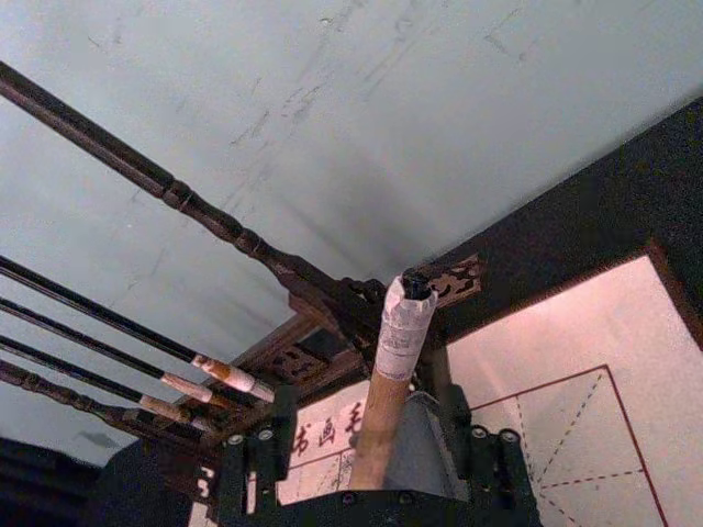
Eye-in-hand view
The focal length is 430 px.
- the spot at [565, 310] distance from viewpoint: 9.7 inches.
- which nearer the spot at [627, 480] or the spot at [71, 167]: The spot at [627, 480].
- the spot at [437, 46] vs the spot at [573, 450] nearer: The spot at [573, 450].
- camera depth of the spot at [137, 114]: 11.8 inches.
- camera range to the spot at [692, 146]: 9.6 inches.
